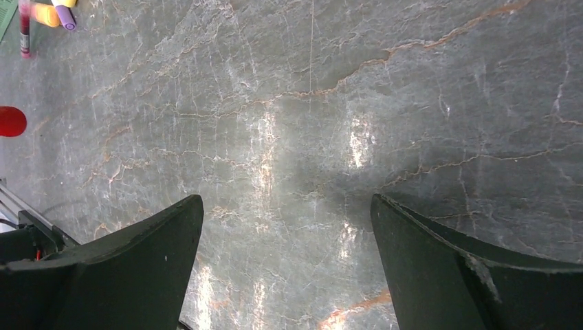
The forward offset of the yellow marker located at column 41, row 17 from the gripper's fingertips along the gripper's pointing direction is 28.8cm.
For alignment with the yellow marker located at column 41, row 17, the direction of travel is left.
